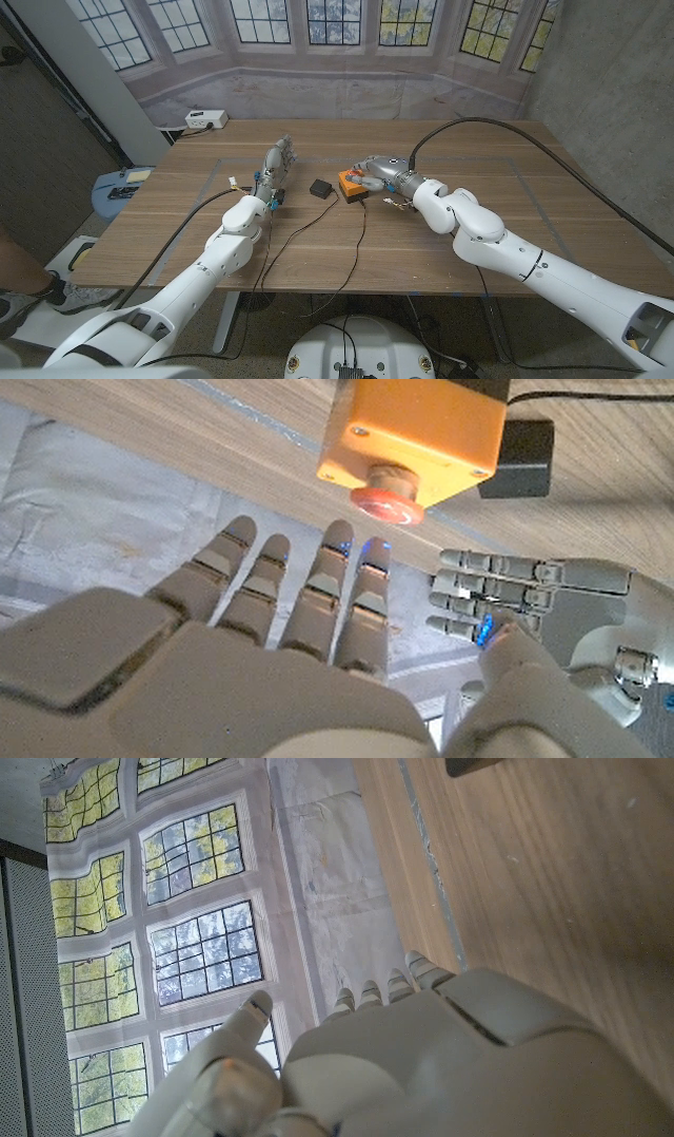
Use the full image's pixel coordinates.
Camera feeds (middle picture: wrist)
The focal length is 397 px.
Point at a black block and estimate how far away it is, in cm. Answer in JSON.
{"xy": [515, 456], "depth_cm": 25.0}
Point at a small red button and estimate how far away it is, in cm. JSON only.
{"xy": [390, 503], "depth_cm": 19.2}
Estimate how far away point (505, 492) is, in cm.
28.2
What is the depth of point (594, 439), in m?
0.252
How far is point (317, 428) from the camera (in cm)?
33.0
